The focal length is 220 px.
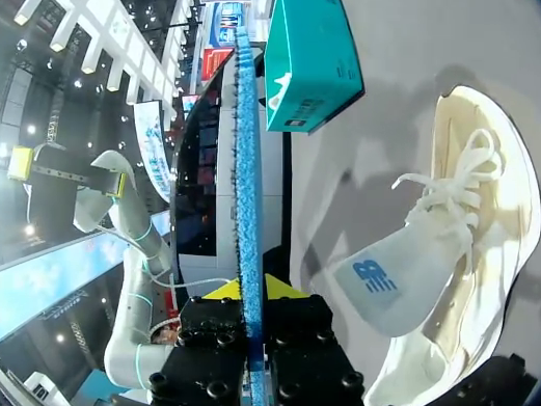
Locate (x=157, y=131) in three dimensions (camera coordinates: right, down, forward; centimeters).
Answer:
(-348.2, -221.8, 592.3)

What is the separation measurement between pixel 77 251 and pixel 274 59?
577.2 centimetres

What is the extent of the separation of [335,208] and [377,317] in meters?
0.432

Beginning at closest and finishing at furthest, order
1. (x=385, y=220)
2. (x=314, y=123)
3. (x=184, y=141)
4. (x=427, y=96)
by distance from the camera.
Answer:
(x=427, y=96), (x=385, y=220), (x=314, y=123), (x=184, y=141)

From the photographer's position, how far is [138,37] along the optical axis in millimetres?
4813

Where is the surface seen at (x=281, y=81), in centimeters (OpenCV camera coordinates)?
(3.3, -30.7, 49.9)

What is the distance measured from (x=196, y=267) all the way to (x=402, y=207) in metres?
2.749

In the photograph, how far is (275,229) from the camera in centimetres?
267.4

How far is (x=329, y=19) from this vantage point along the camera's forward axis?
322 millimetres

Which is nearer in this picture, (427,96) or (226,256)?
(427,96)

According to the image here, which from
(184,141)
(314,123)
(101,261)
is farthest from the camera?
(101,261)

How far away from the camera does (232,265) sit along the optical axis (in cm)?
261.7

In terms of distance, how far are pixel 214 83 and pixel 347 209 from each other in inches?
107.93

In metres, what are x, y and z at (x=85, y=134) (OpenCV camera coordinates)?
(-4.676, -1.729, 3.936)

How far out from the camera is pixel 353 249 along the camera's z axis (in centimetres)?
42.0

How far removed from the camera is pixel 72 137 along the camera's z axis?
3.492 metres

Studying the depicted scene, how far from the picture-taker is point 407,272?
0.327 feet

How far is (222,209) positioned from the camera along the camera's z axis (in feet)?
8.599

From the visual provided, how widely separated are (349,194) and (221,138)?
2381 millimetres

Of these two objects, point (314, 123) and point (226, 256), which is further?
point (226, 256)

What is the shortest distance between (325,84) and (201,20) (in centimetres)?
927.6

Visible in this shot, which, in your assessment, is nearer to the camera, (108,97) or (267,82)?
(267,82)

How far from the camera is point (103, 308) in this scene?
4344 millimetres
